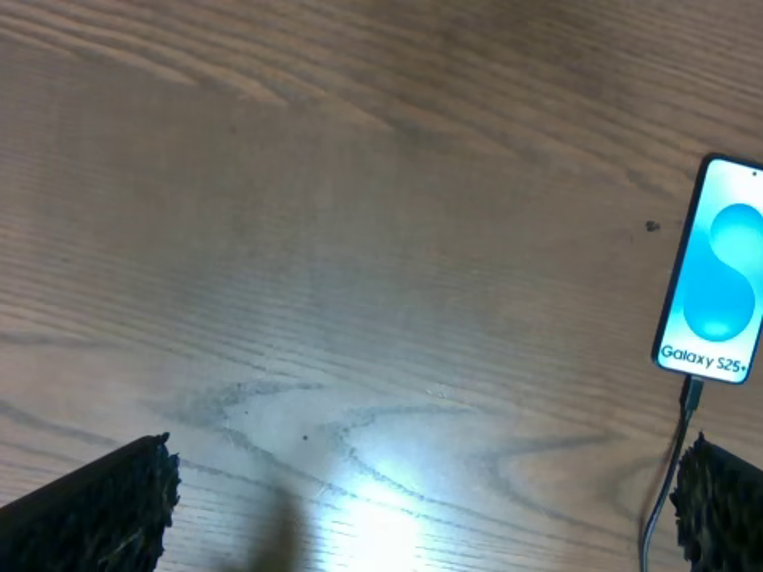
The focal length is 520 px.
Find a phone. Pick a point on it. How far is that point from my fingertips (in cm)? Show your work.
Where the fingertips would meet: pixel (425, 469), depth: about 9.5 cm
Phone: pixel (741, 207), depth: about 37.3 cm
Forward = object depth - fingertip depth = 37.3 - 9.5 = 27.8 cm
Right of the fingertips: about 22.7 cm
Down from the fingertips: about -9.1 cm
Straight-line distance = sqrt(forward^2 + right^2 + down^2) = sqrt(27.8^2 + 22.7^2 + (-9.1)^2) = 37.0 cm
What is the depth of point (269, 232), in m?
0.352
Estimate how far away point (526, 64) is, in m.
0.359
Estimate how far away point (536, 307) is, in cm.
37.4
